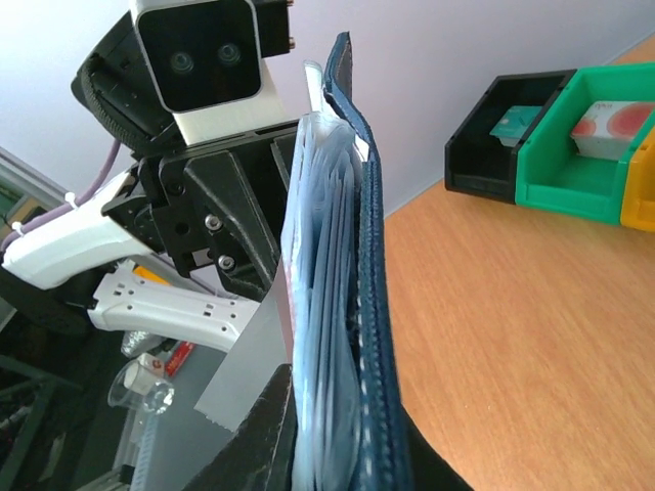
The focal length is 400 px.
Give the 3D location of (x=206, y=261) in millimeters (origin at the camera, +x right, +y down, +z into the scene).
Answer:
(-62, 10, 210)

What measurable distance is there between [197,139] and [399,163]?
1.917ft

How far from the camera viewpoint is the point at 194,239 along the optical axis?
0.656ft

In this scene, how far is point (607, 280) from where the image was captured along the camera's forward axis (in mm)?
410

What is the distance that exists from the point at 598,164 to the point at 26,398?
4.04 metres

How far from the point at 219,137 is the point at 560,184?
478 mm

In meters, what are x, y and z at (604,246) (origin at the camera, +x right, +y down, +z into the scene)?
(0.304, 0.004, 0.433)

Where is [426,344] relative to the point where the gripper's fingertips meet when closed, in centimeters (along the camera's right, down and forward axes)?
(12.7, 9.4, 41.0)

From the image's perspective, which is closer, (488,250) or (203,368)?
(488,250)

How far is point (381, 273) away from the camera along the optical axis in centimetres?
6.9

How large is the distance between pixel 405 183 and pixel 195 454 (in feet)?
1.94

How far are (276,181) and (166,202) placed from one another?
5.5 cm

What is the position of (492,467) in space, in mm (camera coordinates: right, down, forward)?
(160, 214, 378)

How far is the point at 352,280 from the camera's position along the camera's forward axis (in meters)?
0.07

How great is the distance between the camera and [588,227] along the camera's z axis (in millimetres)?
456

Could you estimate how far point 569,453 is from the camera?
34.7 cm

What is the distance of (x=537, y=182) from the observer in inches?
19.66

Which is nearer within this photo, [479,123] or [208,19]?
[208,19]

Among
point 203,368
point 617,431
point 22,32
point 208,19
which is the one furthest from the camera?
point 203,368

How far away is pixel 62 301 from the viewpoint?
431 mm

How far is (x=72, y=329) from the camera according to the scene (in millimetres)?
454

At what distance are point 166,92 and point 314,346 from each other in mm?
131

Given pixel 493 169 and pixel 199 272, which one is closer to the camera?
pixel 493 169

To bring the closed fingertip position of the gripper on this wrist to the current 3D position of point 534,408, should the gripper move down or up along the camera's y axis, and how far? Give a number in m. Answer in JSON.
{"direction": "down", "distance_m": 0.127}

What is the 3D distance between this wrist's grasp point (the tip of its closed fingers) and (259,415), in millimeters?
32

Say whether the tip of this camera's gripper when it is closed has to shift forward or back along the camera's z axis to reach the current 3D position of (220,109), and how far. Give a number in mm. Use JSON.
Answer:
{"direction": "forward", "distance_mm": 77}

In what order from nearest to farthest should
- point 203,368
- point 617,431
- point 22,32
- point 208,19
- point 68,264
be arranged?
point 208,19, point 617,431, point 68,264, point 22,32, point 203,368
